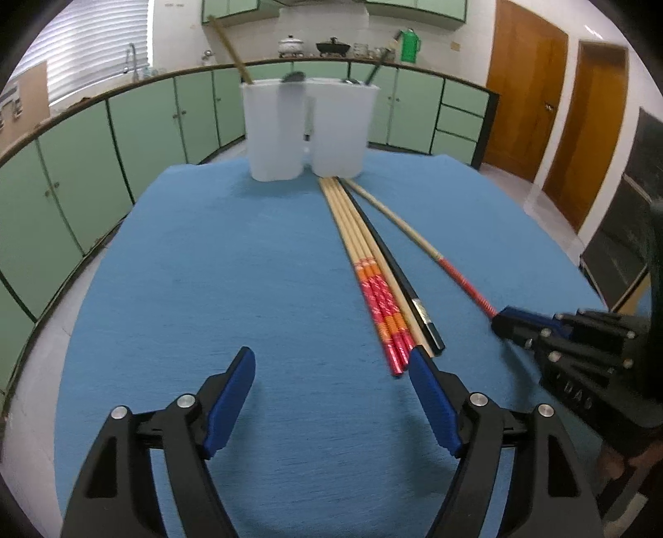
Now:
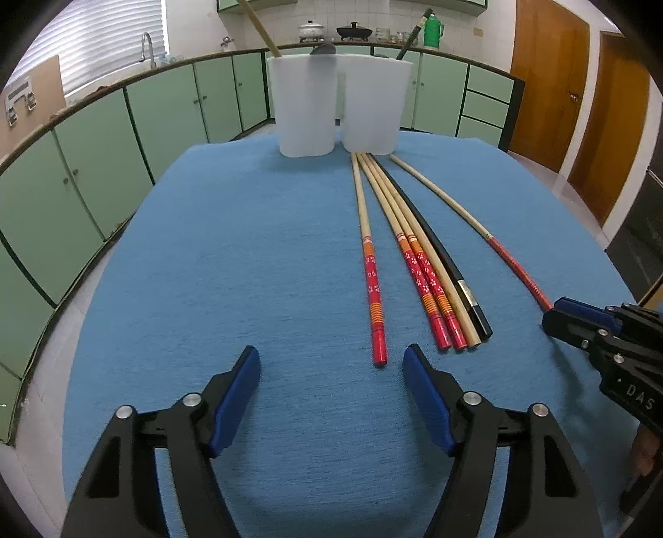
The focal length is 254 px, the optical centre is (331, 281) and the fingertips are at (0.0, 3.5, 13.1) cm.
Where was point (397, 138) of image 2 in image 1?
[364, 160]
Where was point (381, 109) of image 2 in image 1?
[348, 134]
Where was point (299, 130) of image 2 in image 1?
[269, 155]
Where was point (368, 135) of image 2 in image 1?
[335, 158]
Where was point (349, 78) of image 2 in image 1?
[318, 105]
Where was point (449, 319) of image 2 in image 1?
[404, 336]
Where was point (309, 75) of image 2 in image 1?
[279, 102]
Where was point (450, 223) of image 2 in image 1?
[405, 247]
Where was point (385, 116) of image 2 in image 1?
[351, 141]
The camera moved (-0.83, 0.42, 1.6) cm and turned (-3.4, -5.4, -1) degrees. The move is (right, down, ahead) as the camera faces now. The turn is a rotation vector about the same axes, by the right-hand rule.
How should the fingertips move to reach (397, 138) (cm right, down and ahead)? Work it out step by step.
Same point in image 1: (364, 160)
Lens distortion: too large to triangulate
Estimated depth: about 26.1 cm
Right of the camera: about 7.8 cm
Down from the camera: about -17.1 cm
Offset = (right, down, depth) - fingertips = (7.8, -17.1, 26.1) - (0.0, 3.5, 13.1) = (7.8, -20.6, 13.0) cm
Between the fingers? no
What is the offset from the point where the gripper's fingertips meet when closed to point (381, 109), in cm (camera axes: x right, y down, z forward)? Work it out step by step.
Same point in image 1: (348, 134)
Lens distortion: too large to triangulate
Estimated depth: about 22.2 cm
Right of the camera: about 5.4 cm
Down from the camera: about -18.4 cm
Offset = (right, down, depth) - fingertips = (5.4, -18.4, 22.2) - (0.0, 3.5, 13.1) = (5.4, -21.9, 9.1) cm
Between the fingers? no
